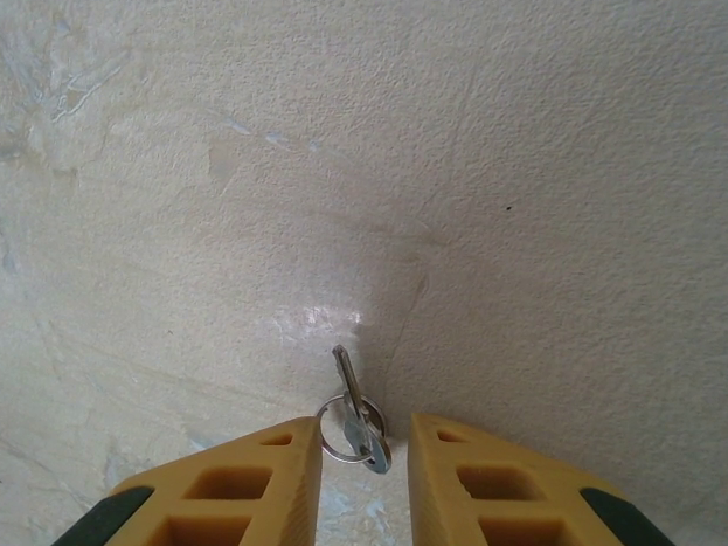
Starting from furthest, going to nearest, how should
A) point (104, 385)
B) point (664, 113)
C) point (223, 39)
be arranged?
point (104, 385) > point (223, 39) > point (664, 113)

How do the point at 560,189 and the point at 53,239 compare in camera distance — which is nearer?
the point at 560,189

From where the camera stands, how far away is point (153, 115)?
3.84 inches

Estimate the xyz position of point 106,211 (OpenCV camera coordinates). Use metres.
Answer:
(-0.064, -0.015, 0.113)

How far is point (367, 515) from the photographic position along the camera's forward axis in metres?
0.110

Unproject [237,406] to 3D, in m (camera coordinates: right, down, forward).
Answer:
(-0.032, 0.034, 0.116)

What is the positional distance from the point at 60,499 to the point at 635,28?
22.4 centimetres

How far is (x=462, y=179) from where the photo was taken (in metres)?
0.076

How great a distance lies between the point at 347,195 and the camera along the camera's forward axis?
0.280ft

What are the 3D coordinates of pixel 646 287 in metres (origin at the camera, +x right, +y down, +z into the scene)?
(0.043, 0.002, 0.070)

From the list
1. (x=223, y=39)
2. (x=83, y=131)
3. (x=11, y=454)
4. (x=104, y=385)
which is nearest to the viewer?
(x=223, y=39)

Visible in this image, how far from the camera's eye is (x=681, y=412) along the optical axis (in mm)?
74

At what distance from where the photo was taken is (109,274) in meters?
0.120

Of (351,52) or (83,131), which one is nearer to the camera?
(351,52)

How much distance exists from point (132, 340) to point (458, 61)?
10.8 centimetres

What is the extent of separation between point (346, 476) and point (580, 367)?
0.060 meters

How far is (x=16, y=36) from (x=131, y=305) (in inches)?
2.69

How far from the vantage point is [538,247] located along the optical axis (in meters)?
0.075

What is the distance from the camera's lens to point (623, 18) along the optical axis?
61 millimetres

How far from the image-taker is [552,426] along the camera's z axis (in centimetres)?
8.4

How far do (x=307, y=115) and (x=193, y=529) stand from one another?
68mm

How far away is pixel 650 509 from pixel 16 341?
0.179 m
